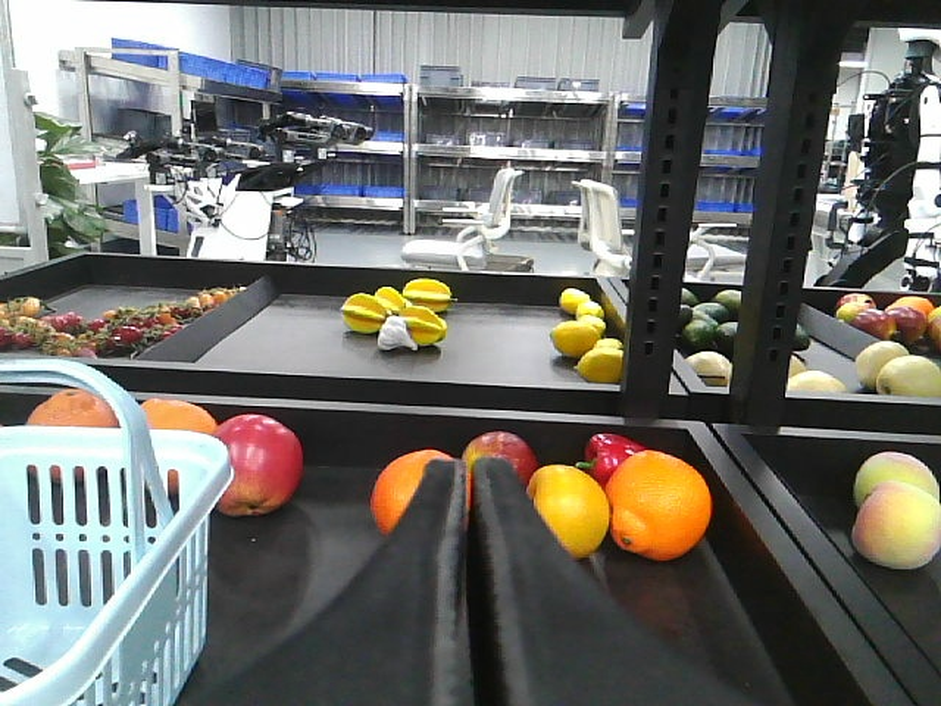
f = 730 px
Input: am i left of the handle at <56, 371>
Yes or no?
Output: no
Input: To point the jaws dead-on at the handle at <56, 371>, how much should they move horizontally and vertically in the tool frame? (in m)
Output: left: 0.213, then down: 0.085
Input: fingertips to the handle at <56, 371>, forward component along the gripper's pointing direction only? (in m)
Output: 0.247
